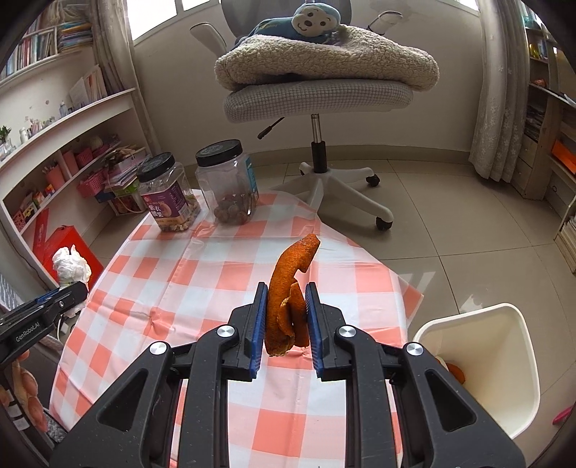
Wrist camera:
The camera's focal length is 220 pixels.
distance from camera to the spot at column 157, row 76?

about 89.8cm

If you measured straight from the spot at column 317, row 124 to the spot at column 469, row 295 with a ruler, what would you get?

about 73.2cm

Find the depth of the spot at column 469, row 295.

about 48.5cm

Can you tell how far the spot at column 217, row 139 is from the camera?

about 120.4cm

